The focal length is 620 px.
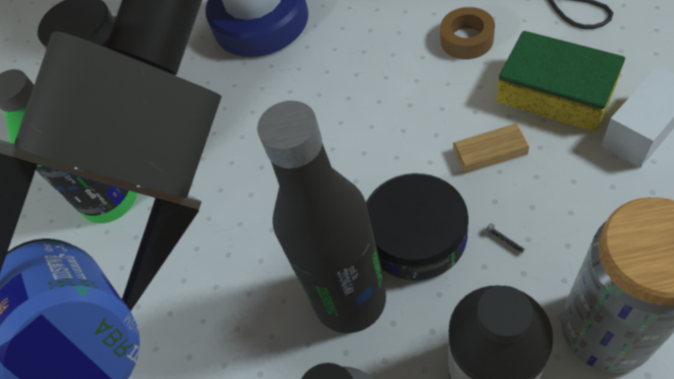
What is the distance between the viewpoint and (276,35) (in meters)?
0.638

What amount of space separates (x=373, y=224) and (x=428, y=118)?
14.2 cm

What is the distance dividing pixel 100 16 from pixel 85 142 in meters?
0.230

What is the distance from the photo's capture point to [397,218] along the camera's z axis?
1.626ft

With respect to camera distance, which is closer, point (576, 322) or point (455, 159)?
point (576, 322)

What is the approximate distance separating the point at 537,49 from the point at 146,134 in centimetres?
37.0

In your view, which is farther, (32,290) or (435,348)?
(435,348)

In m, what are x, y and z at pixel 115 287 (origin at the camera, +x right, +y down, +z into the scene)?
(-0.192, 0.085, 0.542)

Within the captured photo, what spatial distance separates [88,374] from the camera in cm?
31.2

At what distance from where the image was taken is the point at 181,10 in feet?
1.136

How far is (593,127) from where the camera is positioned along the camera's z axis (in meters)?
0.544

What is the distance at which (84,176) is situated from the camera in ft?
1.132

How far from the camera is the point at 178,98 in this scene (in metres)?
0.346

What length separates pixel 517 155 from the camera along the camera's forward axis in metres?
0.545

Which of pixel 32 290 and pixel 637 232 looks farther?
pixel 637 232

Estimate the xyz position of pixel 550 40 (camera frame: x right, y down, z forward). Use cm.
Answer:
(19.2, -13.4, 56.2)

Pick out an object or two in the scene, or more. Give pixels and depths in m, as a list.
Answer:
- bottle (498,345): 0.357 m
- jar (637,283): 0.331 m
- block (490,148): 0.541 m

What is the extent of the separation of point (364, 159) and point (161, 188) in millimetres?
256
